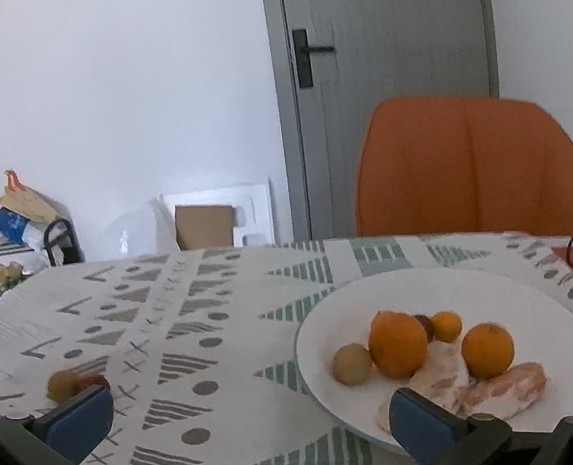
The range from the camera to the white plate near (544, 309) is 29.1 centimeters.
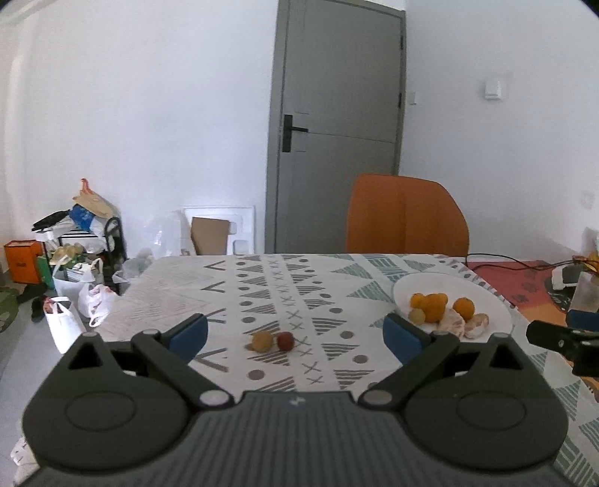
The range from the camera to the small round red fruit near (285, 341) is 32.9 centimeters.
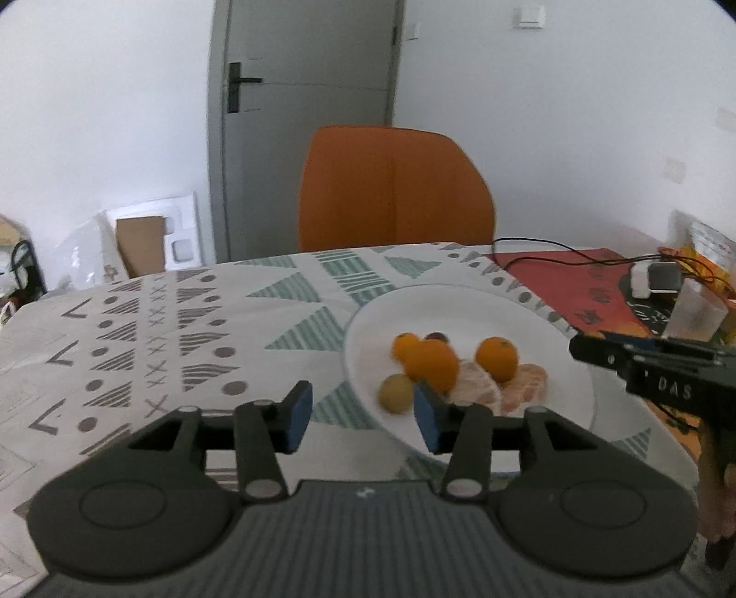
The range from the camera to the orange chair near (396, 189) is 75.1 centimeters.
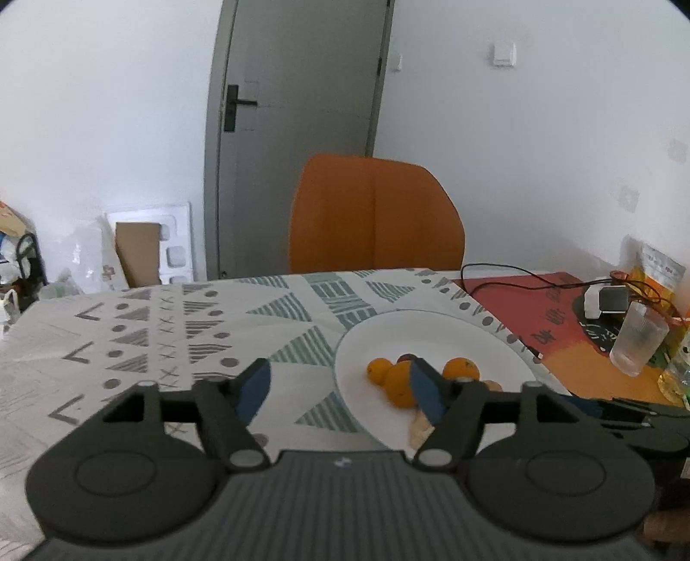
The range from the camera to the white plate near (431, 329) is 36.2 centimeters.
